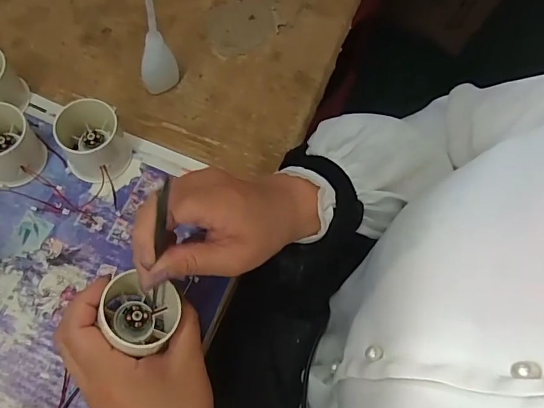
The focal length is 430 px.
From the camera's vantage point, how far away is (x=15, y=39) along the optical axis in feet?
1.284

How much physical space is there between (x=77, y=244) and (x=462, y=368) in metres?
0.279

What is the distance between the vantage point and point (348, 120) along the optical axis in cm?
37.8

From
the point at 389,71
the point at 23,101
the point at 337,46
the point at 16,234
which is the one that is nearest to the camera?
the point at 16,234

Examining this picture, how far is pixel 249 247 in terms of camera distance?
0.269 metres

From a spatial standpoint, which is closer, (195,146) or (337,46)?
(195,146)

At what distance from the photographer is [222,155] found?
1.252ft

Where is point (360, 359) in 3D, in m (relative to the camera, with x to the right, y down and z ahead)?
(0.049, 0.088, 0.256)

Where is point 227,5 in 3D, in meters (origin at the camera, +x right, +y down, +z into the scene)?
(-0.049, -0.214, 0.450)

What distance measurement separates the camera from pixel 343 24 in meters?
0.465

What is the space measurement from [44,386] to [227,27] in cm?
37.0

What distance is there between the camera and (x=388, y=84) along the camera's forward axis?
5.298 feet

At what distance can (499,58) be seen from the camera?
5.322 ft

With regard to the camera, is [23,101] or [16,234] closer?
[16,234]

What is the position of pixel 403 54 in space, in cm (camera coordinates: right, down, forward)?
(43.5, -50.9, 151.1)

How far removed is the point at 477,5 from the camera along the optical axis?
1.375 m

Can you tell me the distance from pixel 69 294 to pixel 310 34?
345mm

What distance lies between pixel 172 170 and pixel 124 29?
0.172m

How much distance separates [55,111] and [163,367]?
0.256m

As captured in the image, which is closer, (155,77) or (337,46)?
(155,77)

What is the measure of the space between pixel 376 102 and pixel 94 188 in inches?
58.07

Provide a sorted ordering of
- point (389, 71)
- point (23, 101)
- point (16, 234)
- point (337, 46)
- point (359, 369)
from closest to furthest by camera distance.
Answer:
point (359, 369) < point (16, 234) < point (23, 101) < point (337, 46) < point (389, 71)

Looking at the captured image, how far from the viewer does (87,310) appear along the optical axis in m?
0.253
